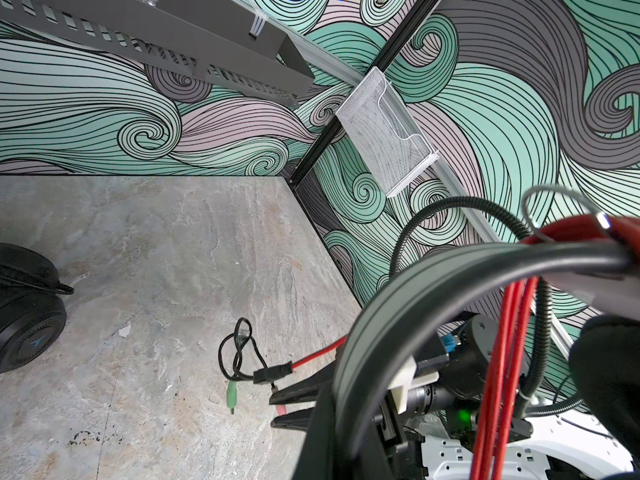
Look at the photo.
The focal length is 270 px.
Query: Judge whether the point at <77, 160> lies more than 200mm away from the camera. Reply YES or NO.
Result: YES
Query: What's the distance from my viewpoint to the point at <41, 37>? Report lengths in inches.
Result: approx. 15.9in
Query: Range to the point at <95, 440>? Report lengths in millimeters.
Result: approx. 378mm
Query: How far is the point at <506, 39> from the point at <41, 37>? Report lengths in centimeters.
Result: approx. 82.0cm
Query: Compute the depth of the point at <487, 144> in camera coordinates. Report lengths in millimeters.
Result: approx. 623mm
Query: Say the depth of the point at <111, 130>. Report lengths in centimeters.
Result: approx. 54.9cm
